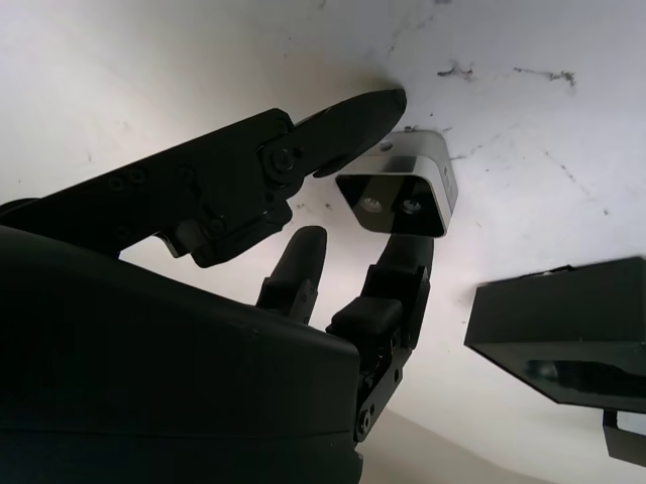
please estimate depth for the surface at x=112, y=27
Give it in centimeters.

16.9 cm

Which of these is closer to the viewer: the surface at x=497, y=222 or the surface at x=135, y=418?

the surface at x=135, y=418

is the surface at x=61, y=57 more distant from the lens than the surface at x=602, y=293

yes

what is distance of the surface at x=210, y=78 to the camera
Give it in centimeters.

17.3 cm

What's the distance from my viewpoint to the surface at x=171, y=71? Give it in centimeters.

17.9 cm

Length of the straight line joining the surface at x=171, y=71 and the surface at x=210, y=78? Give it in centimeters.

2.1 cm

